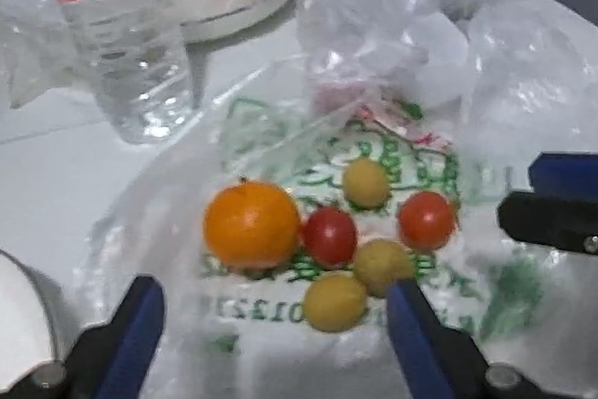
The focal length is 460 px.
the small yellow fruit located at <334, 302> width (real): 0.026 meters
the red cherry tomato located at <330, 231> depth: 0.202 meters
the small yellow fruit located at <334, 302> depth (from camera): 0.179 meters
